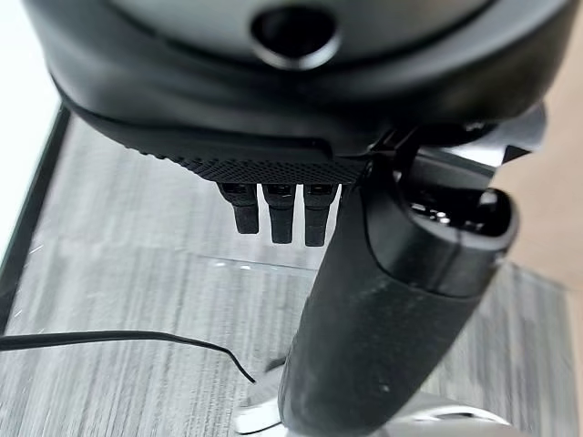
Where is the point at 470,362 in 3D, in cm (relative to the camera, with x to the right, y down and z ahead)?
(33.2, 26.9, 55.3)

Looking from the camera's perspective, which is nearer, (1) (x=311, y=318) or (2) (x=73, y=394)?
(1) (x=311, y=318)

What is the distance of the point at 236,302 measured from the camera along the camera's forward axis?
55.1 centimetres

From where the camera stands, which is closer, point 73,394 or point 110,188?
point 73,394

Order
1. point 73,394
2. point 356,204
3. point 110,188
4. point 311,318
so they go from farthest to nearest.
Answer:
1. point 110,188
2. point 73,394
3. point 311,318
4. point 356,204

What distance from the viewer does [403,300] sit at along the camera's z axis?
0.198ft

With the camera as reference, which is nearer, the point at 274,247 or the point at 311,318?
the point at 311,318

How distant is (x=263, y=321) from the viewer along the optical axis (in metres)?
0.547

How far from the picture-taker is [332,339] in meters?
0.079

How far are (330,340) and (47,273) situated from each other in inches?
26.85

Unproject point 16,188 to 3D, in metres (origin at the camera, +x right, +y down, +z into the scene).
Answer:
(-0.566, -0.080, 0.538)

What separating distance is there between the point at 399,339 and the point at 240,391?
0.544 meters

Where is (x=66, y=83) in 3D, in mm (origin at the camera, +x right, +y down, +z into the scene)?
(-43, -26, 49)

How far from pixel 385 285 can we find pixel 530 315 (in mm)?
723

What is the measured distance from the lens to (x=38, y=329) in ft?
1.670

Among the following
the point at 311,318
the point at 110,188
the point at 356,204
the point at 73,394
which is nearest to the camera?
the point at 356,204

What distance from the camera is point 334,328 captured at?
0.252ft

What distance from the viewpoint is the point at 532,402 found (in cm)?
54.1

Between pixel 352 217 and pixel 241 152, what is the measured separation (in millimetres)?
29

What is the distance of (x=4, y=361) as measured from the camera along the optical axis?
19.35 inches

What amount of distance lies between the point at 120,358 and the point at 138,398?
3.12 inches

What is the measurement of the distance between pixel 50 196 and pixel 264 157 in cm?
72.3

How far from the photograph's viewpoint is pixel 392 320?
2.52 inches
